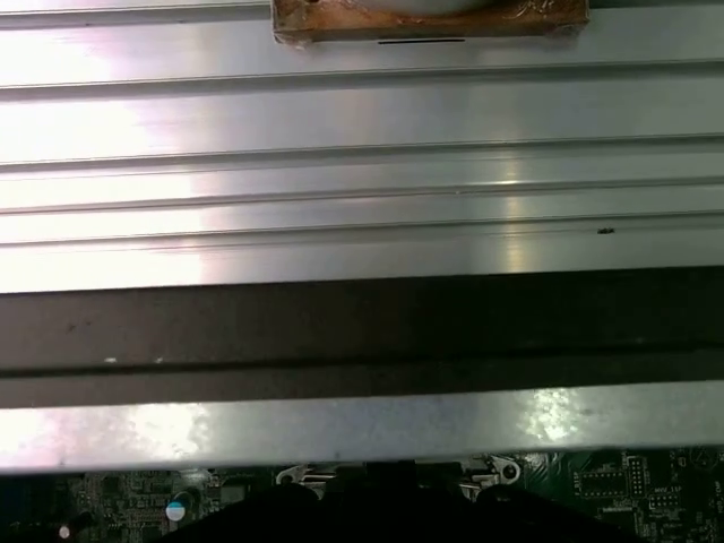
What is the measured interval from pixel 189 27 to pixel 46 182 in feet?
0.35

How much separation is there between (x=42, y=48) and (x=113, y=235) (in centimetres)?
10.2

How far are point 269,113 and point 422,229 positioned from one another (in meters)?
0.10

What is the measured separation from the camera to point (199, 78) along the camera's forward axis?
226mm

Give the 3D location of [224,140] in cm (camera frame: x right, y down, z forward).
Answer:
(-6.8, -6.8, 22.6)

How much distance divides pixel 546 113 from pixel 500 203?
0.168 feet

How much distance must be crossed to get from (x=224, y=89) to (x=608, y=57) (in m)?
0.20

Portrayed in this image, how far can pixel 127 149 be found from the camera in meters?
0.22

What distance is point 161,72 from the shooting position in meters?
0.23

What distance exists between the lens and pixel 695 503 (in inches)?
7.45

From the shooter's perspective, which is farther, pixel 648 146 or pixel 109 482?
pixel 648 146

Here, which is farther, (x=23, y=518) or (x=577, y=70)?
(x=577, y=70)

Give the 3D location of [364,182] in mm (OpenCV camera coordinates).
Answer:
(3, -48, 229)

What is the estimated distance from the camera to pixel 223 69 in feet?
0.74

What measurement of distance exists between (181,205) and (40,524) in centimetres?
15.2

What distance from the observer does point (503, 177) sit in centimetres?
23.0

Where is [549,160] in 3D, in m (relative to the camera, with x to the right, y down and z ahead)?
(0.098, -0.060, 0.230)

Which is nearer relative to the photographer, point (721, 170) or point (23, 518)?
point (23, 518)

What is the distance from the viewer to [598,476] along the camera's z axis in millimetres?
190

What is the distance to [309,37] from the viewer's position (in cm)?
22.4

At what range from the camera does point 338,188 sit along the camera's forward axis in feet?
0.75
